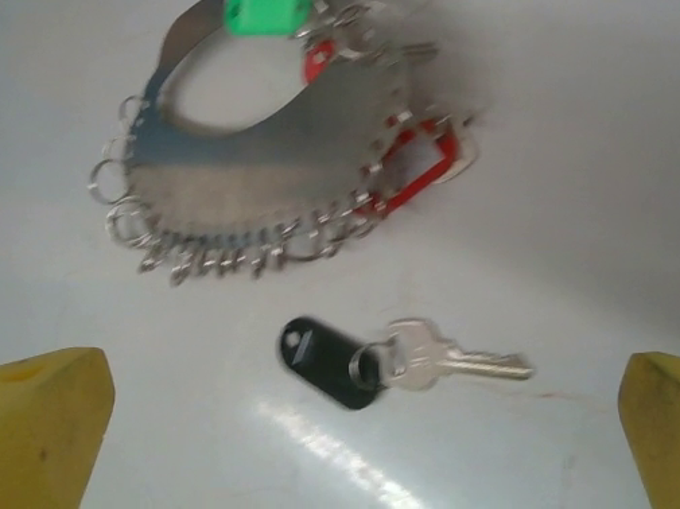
Query: Distance from the jaw tips to the black tag near column 317, row 353 along the approach axis?
Result: 3.4 in
Query: how far sideways is the silver key near column 419, row 357 from the tool tip
Result: Right: 0.8 in
Query: can u tell if the black tag near column 317, row 353 is left or right of gripper
Result: Left
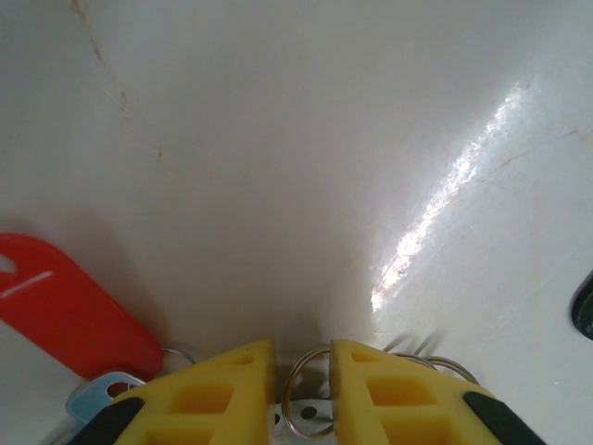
Query: how far sideways is the red tag near column 52, row 301 from the tool tip
Result: Left: 2.2 in
